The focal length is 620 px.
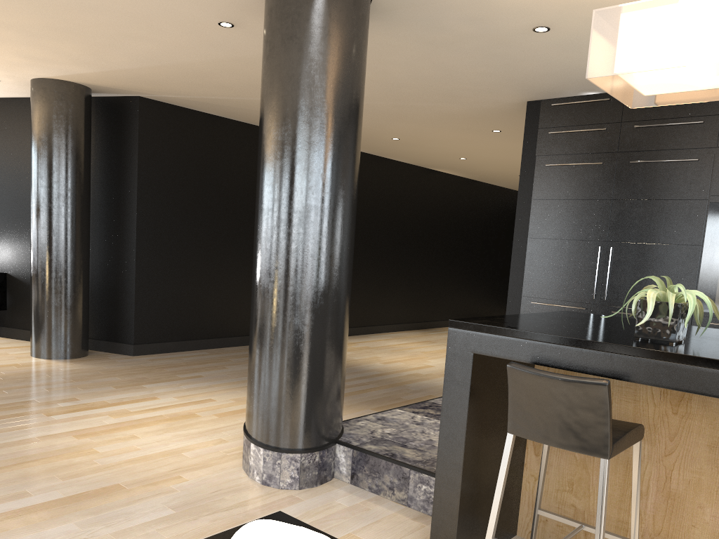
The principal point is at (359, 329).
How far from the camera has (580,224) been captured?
5.27m

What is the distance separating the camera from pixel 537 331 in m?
2.30

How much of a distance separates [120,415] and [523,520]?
2995 millimetres

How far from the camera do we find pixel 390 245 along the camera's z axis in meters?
9.88

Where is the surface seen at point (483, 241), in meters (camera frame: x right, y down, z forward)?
(2.41, -1.71, 12.05)

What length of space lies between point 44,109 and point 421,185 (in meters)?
5.94

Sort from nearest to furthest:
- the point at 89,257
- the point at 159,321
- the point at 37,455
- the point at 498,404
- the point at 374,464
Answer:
the point at 498,404
the point at 374,464
the point at 37,455
the point at 89,257
the point at 159,321

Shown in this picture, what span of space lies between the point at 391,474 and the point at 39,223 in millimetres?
4713

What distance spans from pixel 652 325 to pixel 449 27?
8.32ft

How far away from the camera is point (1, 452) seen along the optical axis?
11.9 ft

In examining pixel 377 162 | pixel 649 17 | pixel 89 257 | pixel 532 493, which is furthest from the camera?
pixel 377 162

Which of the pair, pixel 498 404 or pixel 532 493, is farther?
pixel 532 493

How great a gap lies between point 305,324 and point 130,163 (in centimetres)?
424

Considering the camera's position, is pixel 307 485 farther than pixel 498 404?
Yes

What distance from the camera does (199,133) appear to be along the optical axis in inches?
275

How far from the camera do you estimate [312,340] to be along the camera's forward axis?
330 cm

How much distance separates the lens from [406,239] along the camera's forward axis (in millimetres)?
10172

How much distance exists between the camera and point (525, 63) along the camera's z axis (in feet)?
14.7

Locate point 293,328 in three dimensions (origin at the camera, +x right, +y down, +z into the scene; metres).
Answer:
(-0.35, 0.00, 3.28)

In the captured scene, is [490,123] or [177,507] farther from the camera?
[490,123]

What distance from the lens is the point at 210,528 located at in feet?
9.39

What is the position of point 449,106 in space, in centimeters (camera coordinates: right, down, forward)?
(86, -213, 594)

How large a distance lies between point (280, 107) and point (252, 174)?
15.1ft
